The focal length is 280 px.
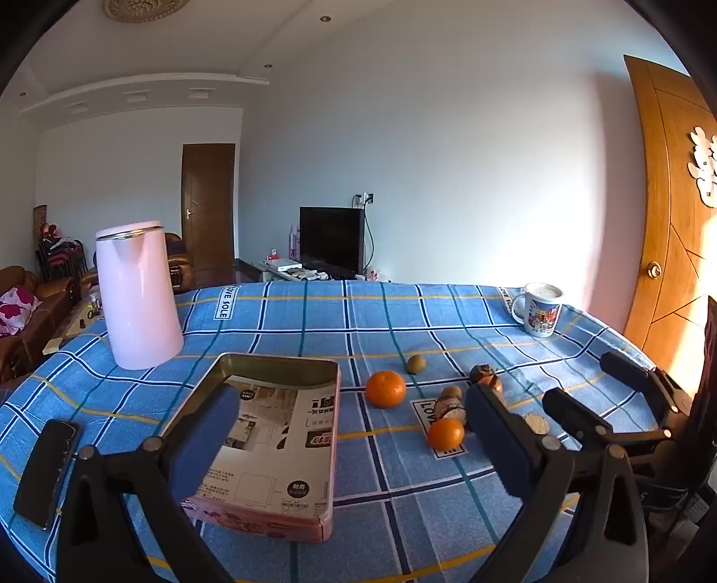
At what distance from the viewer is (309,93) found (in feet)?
6.717

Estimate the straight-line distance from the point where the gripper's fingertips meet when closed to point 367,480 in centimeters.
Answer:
13.8

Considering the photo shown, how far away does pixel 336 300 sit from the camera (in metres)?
0.521

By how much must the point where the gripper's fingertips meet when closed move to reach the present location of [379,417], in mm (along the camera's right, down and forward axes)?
(32, 86, 153)

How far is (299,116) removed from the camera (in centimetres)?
223.9

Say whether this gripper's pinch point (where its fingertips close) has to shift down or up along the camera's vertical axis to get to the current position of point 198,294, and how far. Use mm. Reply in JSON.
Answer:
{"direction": "up", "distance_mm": 60}

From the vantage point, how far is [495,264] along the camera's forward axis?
1.227 meters

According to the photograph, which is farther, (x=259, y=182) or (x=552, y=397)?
(x=259, y=182)

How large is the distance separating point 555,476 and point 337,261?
1922 mm

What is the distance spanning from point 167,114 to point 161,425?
4570 millimetres

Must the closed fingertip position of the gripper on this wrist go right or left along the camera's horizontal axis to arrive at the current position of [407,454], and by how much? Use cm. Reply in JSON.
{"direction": "right", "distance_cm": 5.5}

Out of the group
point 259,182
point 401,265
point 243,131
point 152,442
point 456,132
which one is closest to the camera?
point 152,442

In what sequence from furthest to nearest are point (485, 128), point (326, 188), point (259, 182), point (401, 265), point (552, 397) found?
point (259, 182) → point (326, 188) → point (401, 265) → point (485, 128) → point (552, 397)

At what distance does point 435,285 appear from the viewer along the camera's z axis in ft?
1.882

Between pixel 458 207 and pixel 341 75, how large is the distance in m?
1.586

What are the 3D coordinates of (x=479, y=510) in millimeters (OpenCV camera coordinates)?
(108, 171, 165)

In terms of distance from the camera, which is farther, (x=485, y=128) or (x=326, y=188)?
(x=326, y=188)

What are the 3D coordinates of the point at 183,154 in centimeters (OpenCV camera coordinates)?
(-252.4, -230.0, 307.9)

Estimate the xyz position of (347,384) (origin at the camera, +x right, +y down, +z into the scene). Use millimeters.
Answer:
(-4, 99, 342)

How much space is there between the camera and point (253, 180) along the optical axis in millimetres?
3301

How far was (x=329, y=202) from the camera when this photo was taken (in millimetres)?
2145

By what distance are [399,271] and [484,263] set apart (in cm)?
59.6

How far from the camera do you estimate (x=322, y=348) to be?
0.423 m

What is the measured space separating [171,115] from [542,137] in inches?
176.90

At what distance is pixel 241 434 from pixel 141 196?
4.241 metres

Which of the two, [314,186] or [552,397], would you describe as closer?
[552,397]

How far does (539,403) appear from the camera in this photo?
0.936ft
